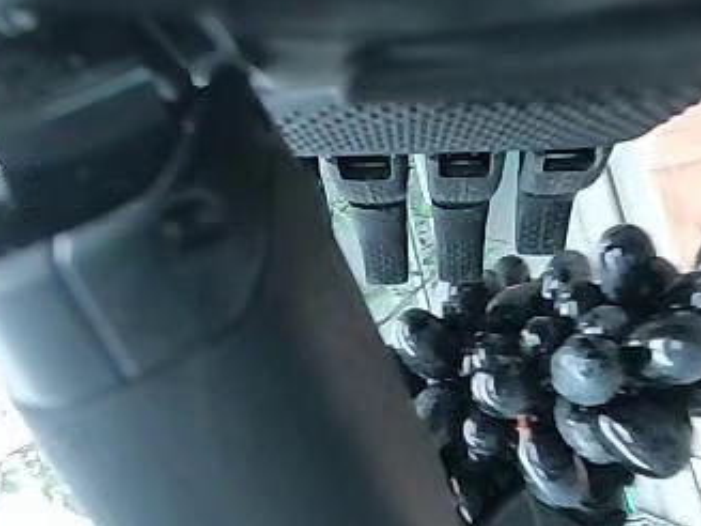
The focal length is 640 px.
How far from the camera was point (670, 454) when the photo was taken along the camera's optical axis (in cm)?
14.0

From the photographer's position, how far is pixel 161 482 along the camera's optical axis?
6.5cm

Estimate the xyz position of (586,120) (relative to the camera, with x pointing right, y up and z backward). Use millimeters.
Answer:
(32, 19, -88)

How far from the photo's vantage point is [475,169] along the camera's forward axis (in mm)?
152

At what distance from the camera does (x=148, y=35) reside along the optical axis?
0.058 metres

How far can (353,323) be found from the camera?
0.072 m

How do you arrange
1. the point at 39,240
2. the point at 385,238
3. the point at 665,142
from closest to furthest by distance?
the point at 39,240 → the point at 385,238 → the point at 665,142

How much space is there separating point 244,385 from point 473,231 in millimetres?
122

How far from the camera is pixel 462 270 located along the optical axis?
19.5cm

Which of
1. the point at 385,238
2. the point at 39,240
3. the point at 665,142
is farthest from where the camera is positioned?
the point at 665,142

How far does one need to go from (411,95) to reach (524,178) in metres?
0.095

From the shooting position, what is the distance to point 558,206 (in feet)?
0.523

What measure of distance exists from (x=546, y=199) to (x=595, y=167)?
0.62 inches

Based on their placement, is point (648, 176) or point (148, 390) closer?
point (148, 390)

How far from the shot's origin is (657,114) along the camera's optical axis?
80 mm

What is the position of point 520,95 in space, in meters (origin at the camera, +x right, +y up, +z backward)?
(0.017, 0.017, -0.066)

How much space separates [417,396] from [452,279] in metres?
0.040

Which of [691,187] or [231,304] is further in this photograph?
[691,187]

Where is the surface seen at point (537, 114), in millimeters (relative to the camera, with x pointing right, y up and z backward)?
(26, 20, -91)

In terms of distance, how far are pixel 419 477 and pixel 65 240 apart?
49 mm

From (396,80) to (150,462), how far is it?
0.044 meters

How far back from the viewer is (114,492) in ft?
0.217
